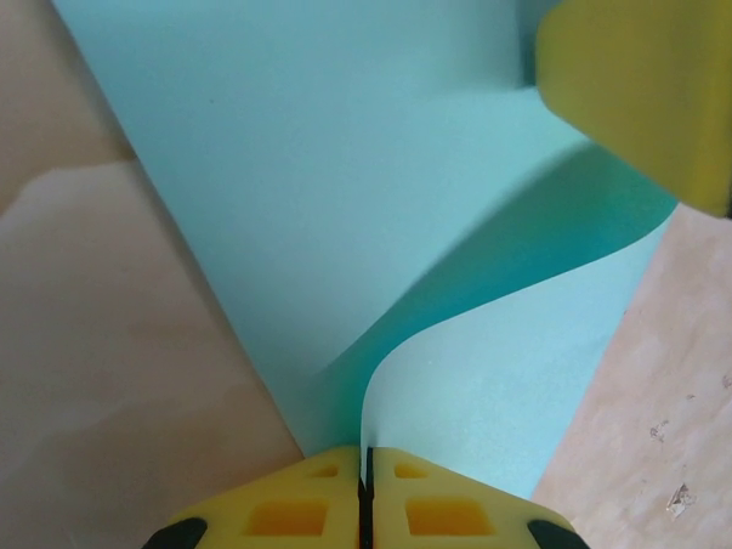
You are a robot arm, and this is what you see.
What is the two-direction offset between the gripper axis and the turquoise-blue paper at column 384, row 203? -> 0.003 m to the right / 0.051 m up
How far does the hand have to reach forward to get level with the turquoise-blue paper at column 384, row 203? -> 0.009 m
